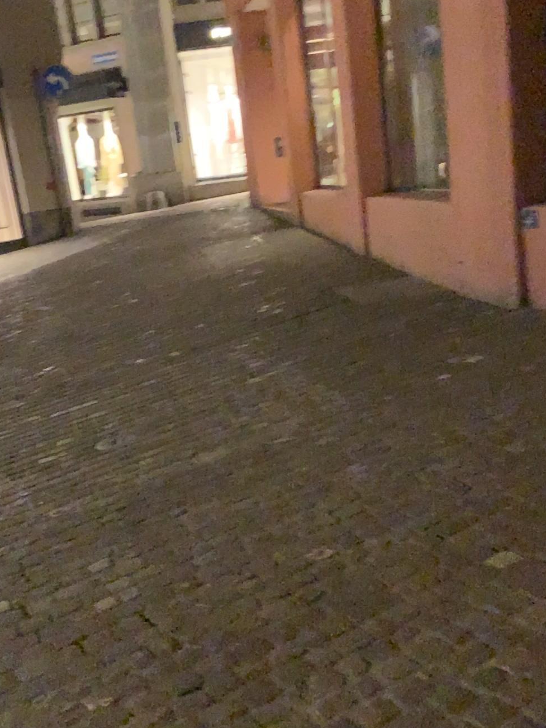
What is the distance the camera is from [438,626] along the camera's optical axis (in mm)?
2437

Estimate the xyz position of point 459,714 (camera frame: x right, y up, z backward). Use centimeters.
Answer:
(44, -83, -204)

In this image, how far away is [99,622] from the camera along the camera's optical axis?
2.85 m

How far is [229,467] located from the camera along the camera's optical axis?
4014 mm

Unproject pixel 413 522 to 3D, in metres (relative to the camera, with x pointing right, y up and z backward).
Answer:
(0.50, -0.56, -3.12)

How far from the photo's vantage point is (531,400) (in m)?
4.09

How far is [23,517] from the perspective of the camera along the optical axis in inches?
154

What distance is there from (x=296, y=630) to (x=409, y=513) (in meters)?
0.80

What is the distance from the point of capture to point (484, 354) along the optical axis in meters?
4.94

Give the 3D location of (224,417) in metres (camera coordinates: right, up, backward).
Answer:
(-0.26, -0.29, -4.77)

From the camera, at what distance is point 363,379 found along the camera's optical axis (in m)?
4.94

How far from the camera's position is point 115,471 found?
4266 mm

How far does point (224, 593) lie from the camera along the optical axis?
2.88m
